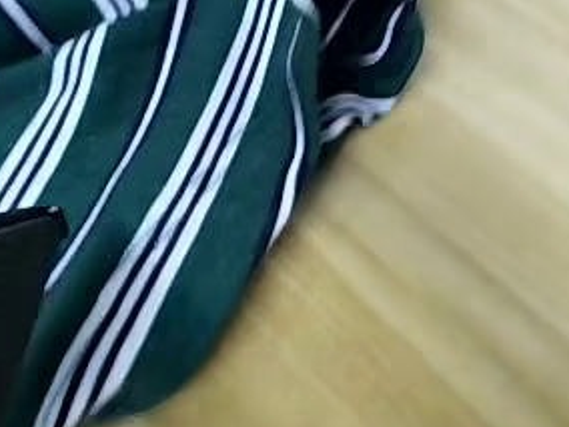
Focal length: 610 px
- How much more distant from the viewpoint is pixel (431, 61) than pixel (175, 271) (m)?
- roughly 0.022 meters
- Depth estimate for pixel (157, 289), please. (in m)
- roughly 0.115 meters
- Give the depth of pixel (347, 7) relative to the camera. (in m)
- roughly 0.142 meters
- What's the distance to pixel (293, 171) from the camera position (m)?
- roughly 0.122 meters
